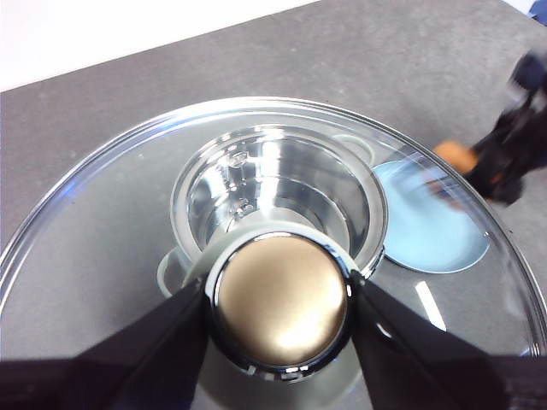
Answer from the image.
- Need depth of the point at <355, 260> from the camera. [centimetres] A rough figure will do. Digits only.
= 40
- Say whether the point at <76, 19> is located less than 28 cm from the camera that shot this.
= No.
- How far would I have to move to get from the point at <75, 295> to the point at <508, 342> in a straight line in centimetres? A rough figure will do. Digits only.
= 55
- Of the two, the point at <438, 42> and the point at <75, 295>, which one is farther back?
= point at <438, 42>
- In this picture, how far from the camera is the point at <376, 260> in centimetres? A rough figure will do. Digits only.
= 40
